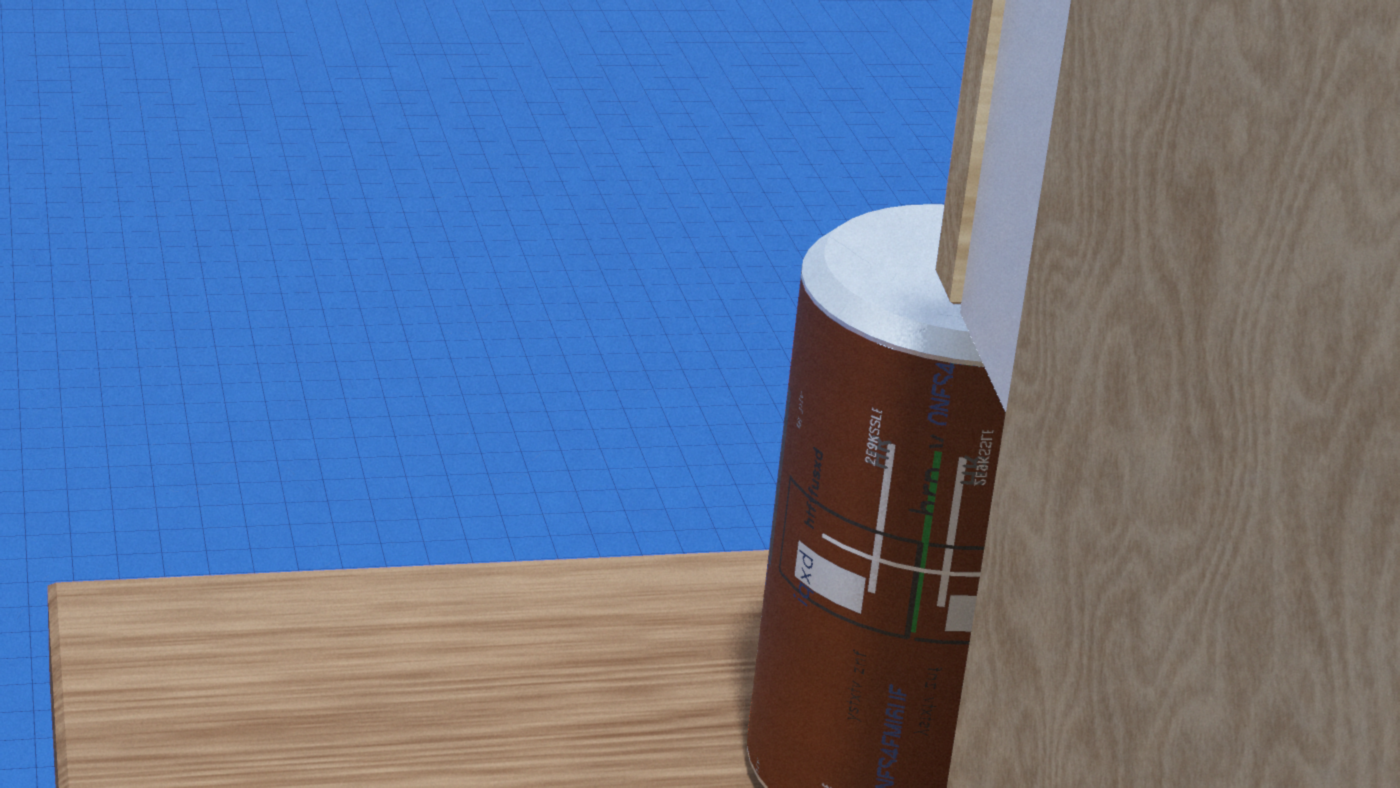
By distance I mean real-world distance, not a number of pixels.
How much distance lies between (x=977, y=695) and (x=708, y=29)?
287.2 cm

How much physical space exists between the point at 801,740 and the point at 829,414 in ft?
0.247

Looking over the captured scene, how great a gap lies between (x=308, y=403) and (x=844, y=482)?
1865mm

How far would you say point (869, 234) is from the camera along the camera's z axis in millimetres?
574

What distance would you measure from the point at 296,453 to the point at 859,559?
5.865 feet

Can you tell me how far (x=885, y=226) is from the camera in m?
0.578

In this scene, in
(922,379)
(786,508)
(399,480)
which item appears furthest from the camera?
(399,480)

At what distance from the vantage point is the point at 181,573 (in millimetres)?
2143

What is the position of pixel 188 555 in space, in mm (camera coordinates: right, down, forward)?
(-386, 122, 2166)

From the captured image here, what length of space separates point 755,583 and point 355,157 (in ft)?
7.220

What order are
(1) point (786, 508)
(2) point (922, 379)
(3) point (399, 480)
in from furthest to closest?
1. (3) point (399, 480)
2. (1) point (786, 508)
3. (2) point (922, 379)

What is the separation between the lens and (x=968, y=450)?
1.793ft

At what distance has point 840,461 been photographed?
0.559m

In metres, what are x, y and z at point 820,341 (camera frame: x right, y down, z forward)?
(0.023, -0.010, 0.555)

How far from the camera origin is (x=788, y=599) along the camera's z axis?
58.3 centimetres

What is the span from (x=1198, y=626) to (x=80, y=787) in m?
0.342

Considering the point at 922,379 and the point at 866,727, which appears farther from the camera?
the point at 866,727

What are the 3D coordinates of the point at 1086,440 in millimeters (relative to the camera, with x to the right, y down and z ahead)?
(47, 6, 349)

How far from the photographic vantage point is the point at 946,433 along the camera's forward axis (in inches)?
21.46

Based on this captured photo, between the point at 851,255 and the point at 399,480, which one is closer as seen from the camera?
the point at 851,255

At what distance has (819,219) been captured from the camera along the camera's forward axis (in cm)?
280.6

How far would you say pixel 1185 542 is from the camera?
12.27 inches

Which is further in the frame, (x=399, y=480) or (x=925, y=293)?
(x=399, y=480)
